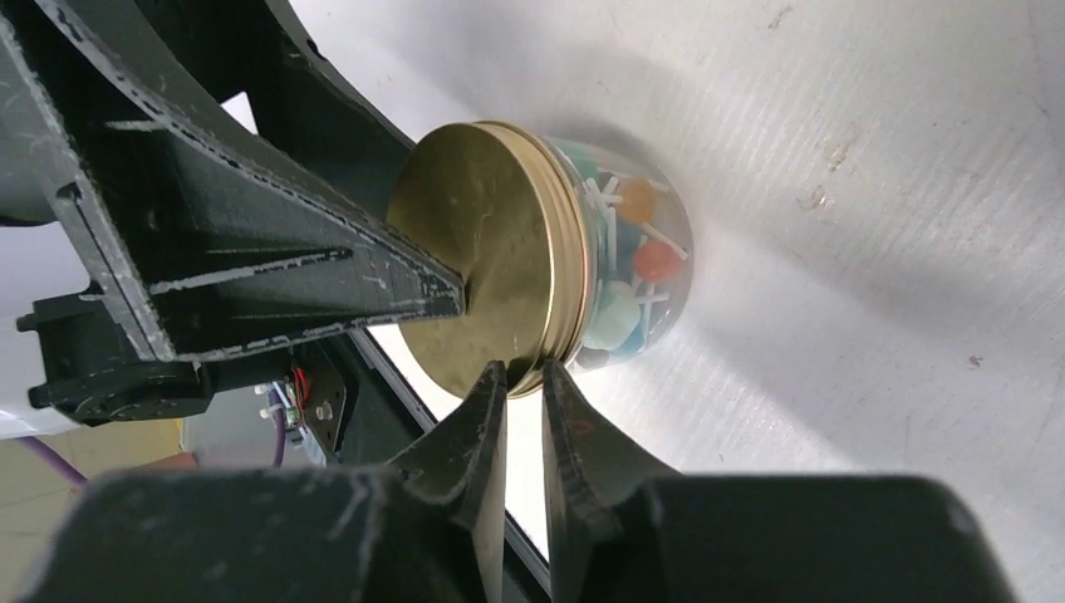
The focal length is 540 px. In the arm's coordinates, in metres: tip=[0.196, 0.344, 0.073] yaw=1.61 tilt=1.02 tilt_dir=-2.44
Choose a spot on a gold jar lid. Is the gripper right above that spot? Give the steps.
Gold jar lid: pixel (482, 206)
Going straight down, the gripper lands at: (599, 348)
Gap right in the picture ~ -0.009 m
Gap up in the picture ~ 0.044 m
Picture right, in the arm's axes = (cos(yaw), sin(yaw)) = (cos(1.61), sin(1.61)) = (-0.039, 0.999)
Picture up, in the arm's axes = (-sin(yaw), cos(yaw)) = (-0.999, -0.039)
Move = gap right * picture right + gap up * picture up = -0.009 * (-0.039, 0.999) + 0.044 * (-0.999, -0.039) = (-0.044, -0.011) m
Target = tip + move = (0.196, 0.344) + (-0.044, -0.011) = (0.152, 0.333) m
Distance to move = sqrt((-0.044)**2 + (-0.011)**2) = 0.045 m
Lined up (within 0.02 m)? 0.045 >= 0.02, so no
